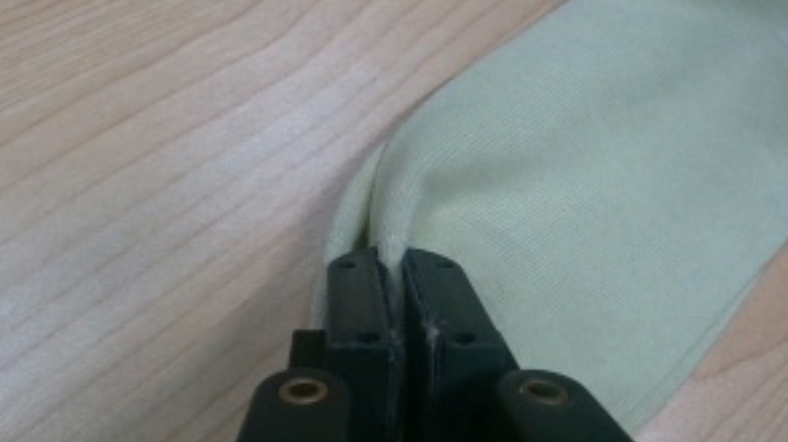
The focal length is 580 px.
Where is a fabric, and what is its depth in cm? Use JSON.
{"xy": [617, 164], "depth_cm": 12.6}
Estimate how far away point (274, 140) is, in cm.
12.4
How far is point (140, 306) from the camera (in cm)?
10.7
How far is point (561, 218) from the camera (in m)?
0.116
